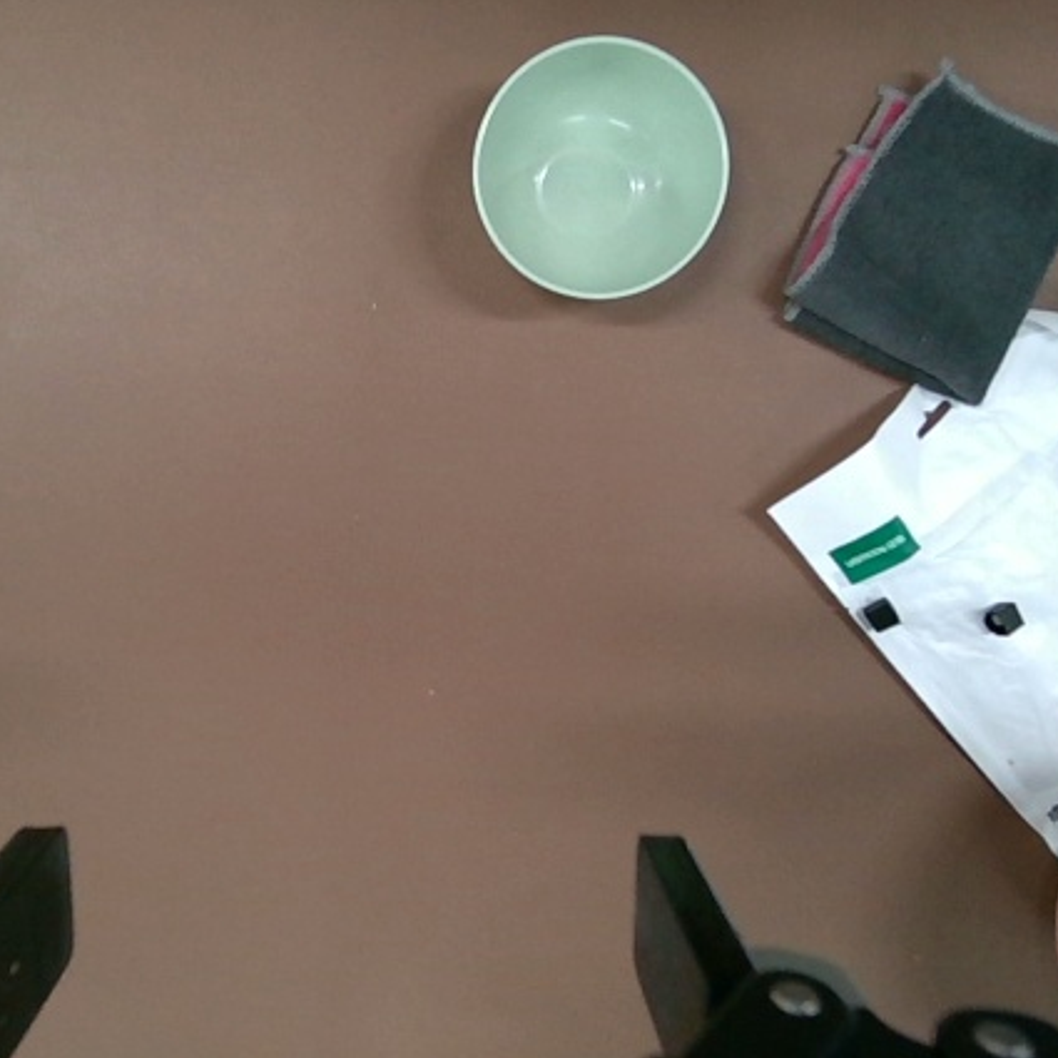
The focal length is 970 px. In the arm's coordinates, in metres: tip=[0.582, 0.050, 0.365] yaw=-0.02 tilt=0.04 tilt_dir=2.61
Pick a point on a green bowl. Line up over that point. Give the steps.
Green bowl: at (603, 143)
Where the gripper would land: (422, 550)
Offset right in the picture ≈ 0.096 m
Offset up in the picture ≈ 0.211 m
Picture right, in the arm's axes = (cos(yaw), sin(yaw)) = (cos(-0.02), sin(-0.02)) = (1.000, -0.020)
Picture up, in the arm's axes = (-sin(yaw), cos(yaw)) = (0.020, 1.000)
Move = offset right * picture right + offset up * picture up = 0.096 * (1.000, -0.020) + 0.211 * (0.020, 1.000) = (0.100, 0.209) m
Target = tip + move = (0.582, 0.050) + (0.100, 0.209) = (0.682, 0.259) m
Distance to move = sqrt(0.100^2 + 0.209^2) = 0.232 m
Lined up to begin with (within 0.02 m)? 0.232 >= 0.02, so no
